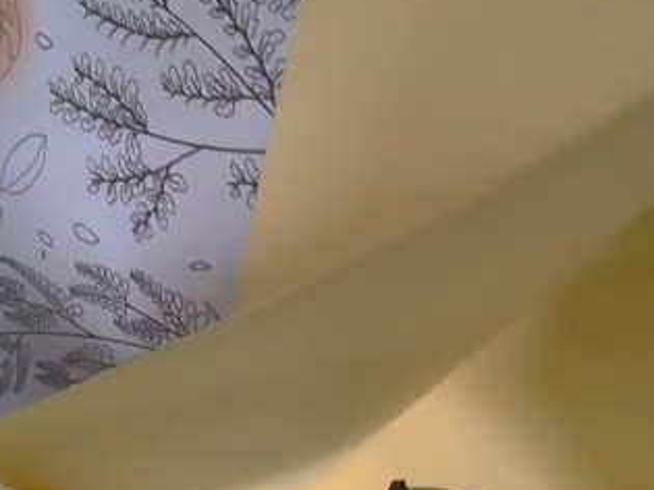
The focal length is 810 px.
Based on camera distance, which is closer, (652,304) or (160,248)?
(652,304)

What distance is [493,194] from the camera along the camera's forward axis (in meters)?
0.10

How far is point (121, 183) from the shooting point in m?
0.14

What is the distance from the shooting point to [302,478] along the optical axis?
0.12 meters

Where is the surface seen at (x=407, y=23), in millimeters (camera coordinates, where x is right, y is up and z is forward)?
(10, 28, 103)

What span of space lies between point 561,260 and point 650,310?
0.01 metres

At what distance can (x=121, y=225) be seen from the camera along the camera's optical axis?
5.73 inches

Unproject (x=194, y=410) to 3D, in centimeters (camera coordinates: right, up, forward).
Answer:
(-1.8, -2.2, 10.8)

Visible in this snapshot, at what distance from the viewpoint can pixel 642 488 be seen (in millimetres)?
104

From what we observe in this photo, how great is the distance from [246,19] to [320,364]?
50 mm

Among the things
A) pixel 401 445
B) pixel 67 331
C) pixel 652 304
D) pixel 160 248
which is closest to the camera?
pixel 652 304

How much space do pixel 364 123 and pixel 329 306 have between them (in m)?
0.03

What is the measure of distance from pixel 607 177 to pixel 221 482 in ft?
0.21

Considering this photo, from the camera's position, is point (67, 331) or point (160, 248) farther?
point (67, 331)

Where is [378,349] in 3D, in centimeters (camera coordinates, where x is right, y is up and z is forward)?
(0.6, -1.4, 10.9)

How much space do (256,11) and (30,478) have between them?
0.07m

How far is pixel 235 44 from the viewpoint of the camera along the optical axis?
0.390 ft

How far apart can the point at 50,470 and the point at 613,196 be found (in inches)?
2.90

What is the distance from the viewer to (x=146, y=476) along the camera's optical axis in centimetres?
10.7

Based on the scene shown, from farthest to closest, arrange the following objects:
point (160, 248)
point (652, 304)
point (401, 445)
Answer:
1. point (160, 248)
2. point (401, 445)
3. point (652, 304)

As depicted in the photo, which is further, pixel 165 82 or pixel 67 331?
pixel 67 331

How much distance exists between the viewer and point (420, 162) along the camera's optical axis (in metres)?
0.11

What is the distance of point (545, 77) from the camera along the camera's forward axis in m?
0.10
